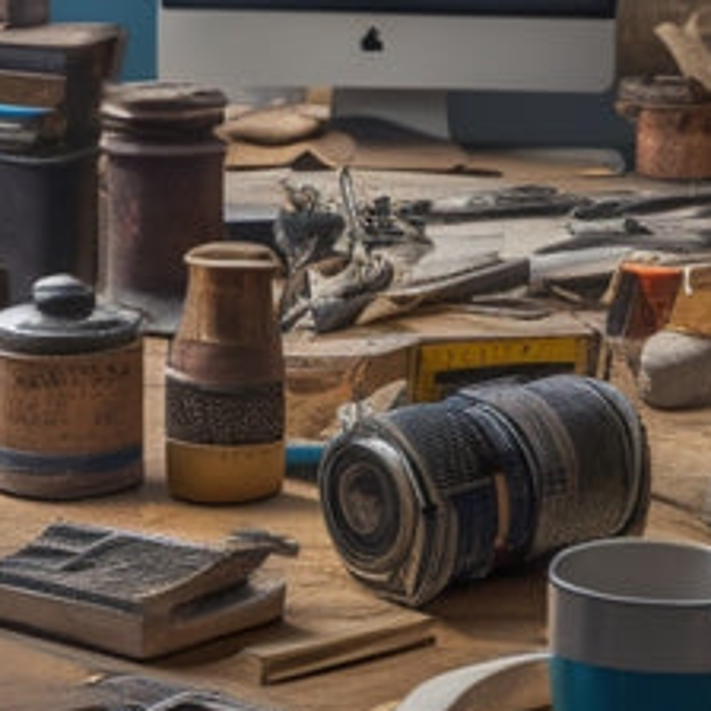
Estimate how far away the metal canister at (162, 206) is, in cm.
188.3
